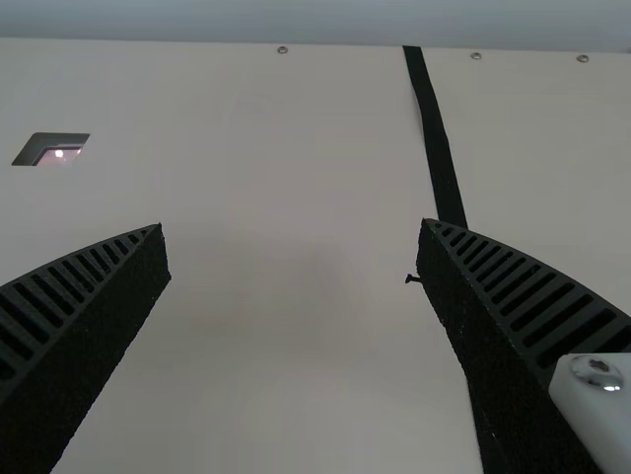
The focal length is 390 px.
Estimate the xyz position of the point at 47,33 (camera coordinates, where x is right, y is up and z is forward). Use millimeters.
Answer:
(-401, 303, 572)

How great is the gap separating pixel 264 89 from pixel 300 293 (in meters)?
0.277

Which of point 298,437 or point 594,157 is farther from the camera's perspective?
point 594,157

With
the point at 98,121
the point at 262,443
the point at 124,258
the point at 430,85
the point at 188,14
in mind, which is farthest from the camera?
the point at 188,14

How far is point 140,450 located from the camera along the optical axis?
23.8 centimetres

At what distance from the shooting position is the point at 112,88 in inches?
18.29

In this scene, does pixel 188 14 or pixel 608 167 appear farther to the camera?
pixel 188 14

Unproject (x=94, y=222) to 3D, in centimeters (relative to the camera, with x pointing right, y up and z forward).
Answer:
(-19.8, 1.2, 34.3)

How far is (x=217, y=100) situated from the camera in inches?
17.69

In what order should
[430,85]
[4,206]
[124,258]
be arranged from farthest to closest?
1. [430,85]
2. [4,206]
3. [124,258]

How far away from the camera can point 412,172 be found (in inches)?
15.03

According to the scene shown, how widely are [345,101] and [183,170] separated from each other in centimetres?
20.0

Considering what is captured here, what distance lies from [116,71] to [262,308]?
0.387 meters

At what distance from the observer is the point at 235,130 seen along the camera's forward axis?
1.369 ft

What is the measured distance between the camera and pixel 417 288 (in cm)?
30.6

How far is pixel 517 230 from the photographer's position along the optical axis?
340 millimetres

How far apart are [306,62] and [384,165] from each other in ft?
0.670

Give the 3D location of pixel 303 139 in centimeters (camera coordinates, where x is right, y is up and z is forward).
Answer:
(-1.4, 10.2, 40.9)

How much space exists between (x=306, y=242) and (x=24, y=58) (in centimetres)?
47.5

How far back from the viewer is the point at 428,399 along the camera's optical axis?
0.257 m

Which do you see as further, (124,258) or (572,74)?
(572,74)

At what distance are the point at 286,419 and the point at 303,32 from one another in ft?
1.690

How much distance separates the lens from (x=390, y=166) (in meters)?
0.386
